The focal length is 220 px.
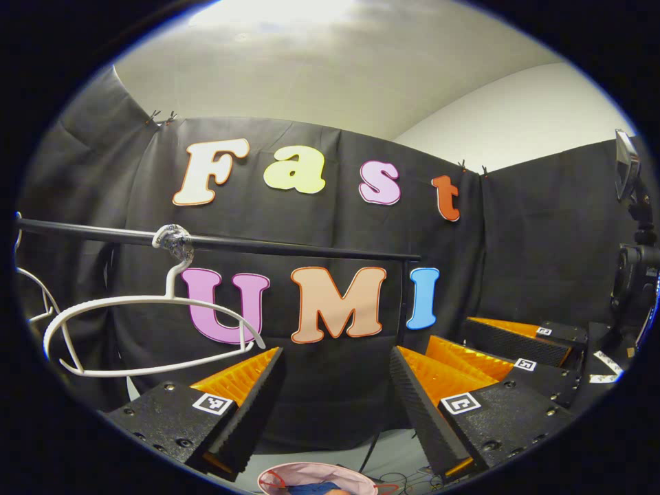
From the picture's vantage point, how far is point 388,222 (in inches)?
32.43

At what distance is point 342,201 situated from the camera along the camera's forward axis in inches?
31.30

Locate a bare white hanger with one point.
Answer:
[133, 301]

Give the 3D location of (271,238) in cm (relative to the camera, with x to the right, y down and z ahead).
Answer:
(-19.0, -3.2, 69.2)

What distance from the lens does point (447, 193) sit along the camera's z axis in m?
0.95

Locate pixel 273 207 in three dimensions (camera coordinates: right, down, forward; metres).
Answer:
(-0.193, -0.155, 0.717)

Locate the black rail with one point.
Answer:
(284, 246)

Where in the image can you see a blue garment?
[311,488]

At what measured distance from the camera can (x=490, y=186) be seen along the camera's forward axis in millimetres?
952

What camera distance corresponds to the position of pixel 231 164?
0.73m

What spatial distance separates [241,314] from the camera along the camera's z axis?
2.047 ft

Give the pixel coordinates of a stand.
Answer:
(635, 268)

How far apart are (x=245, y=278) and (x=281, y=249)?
0.43 meters

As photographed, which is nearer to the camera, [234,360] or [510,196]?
[234,360]

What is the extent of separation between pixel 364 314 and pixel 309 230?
1.209 feet

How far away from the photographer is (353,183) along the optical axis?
0.82 meters

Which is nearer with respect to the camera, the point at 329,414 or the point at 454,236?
the point at 329,414

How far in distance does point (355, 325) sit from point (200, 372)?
603 mm

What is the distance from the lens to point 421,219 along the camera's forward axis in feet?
2.87

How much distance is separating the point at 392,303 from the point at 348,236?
0.32 meters
